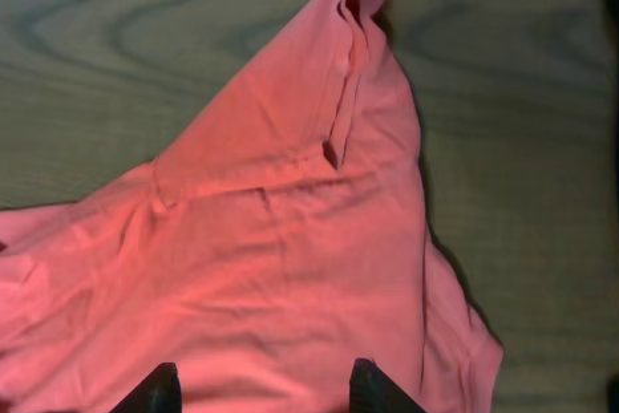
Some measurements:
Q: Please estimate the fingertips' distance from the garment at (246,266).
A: about 22.6 cm
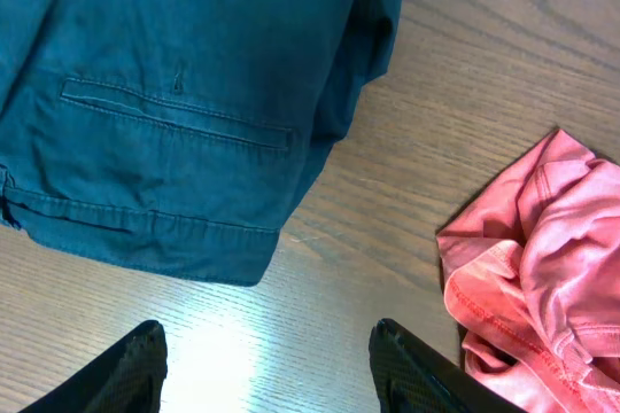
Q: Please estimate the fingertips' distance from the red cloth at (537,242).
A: about 25.0 cm
